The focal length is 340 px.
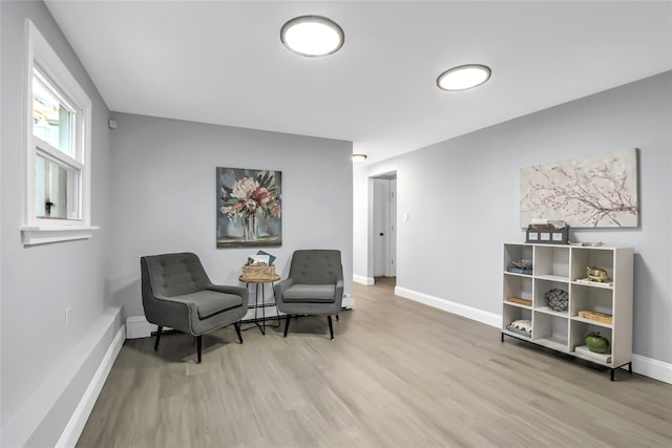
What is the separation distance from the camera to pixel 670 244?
2539 millimetres

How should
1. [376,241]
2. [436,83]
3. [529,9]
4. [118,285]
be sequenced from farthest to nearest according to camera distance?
[376,241] > [118,285] > [436,83] > [529,9]

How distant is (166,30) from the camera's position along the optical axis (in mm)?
2037

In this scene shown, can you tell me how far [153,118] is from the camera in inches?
143

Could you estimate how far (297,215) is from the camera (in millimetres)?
4359

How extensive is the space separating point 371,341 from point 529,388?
1431 millimetres

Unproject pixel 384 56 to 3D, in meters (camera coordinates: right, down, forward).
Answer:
(0.34, -1.16, 2.32)

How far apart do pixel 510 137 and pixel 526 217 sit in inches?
35.8

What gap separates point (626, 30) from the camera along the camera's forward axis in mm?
2018

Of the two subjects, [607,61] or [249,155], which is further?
[249,155]

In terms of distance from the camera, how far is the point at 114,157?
3471 millimetres

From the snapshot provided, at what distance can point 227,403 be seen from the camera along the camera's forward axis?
224 centimetres

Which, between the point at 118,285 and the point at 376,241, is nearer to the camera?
the point at 118,285

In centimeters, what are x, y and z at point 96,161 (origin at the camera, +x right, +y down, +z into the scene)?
(-202, -53, 284)

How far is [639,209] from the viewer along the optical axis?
2.70m

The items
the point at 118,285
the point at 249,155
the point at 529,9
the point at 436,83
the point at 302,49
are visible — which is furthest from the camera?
the point at 249,155

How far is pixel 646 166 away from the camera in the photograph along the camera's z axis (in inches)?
105

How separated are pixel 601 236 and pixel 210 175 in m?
3.92

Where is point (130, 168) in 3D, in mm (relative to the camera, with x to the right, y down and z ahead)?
(-2144, -581, 3529)

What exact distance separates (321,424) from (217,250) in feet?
8.06

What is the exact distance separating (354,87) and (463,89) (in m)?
0.91

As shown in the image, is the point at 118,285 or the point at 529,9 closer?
the point at 529,9

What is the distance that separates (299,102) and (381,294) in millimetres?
3543
